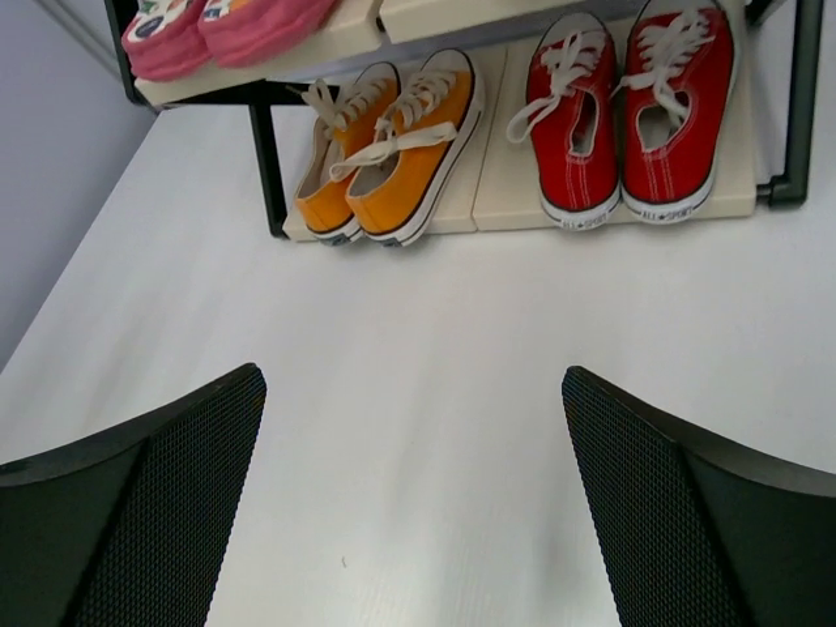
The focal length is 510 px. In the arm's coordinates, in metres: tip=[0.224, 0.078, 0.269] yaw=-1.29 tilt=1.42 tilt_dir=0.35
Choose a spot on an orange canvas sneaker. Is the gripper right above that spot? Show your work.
Orange canvas sneaker: pixel (427, 124)
Going straight down, the gripper lands at: (568, 512)
Error right in the picture ≈ -0.071 m
Error up in the picture ≈ 0.341 m
Picture right, in the arm's axes = (cos(yaw), sin(yaw)) = (cos(-1.29), sin(-1.29)) = (0.277, -0.961)
Picture up, in the arm's axes = (-sin(yaw), cos(yaw)) = (0.961, 0.277)
Move = error right × picture right + error up × picture up = -0.071 × (0.277, -0.961) + 0.341 × (0.961, 0.277) = (0.308, 0.163) m
Goal = tip + move = (0.224, 0.078) + (0.308, 0.163) = (0.532, 0.241) m
Length of the move = √(0.308² + 0.163²) = 0.348 m
Lined up (within 0.02 m)? 0.348 ≥ 0.02, so no
